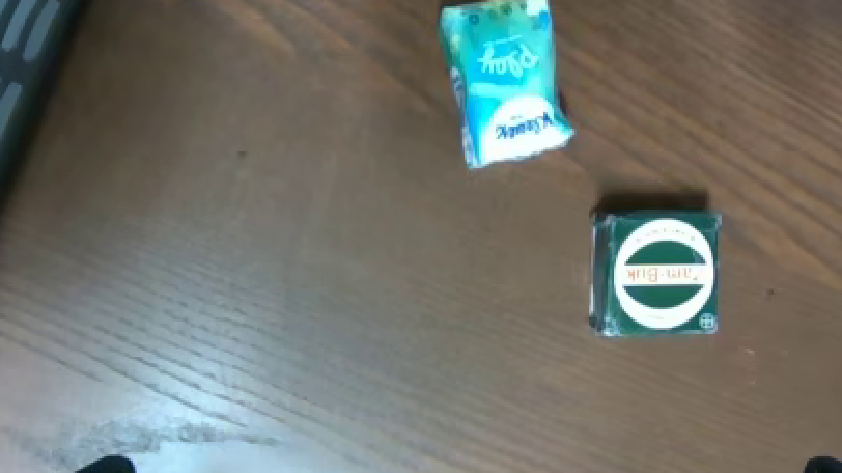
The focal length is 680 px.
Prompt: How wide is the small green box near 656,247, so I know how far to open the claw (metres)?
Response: Approx. 0.067 m.

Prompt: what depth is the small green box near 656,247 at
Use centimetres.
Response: Approx. 34.2 cm.

